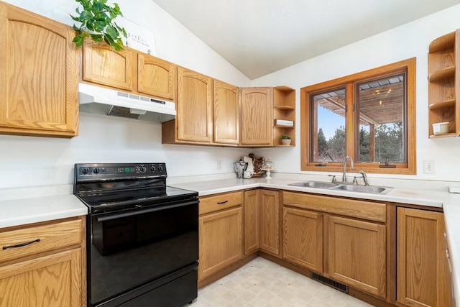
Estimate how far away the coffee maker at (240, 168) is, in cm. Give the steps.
Opposite edges: (240, 160), (240, 178)
Physical size ≈ 25.8 cm
Apparent size = 178 − 160 = 18 px
Focal length ≈ 220 px
Distance from the camera = focal length × physical size ÷ apparent size = 220 × 25.8 ÷ 18 = 315.3 cm
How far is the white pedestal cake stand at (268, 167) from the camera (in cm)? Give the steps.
Opposite edges: (271, 160), (265, 178)
Physical size ≈ 25.7 cm
Apparent size = √((271 − 265)² + (178 − 160)²) = 19 px
Distance from the camera = focal length × physical size ÷ apparent size = 220 × 25.7 ÷ 19 = 297.6 cm
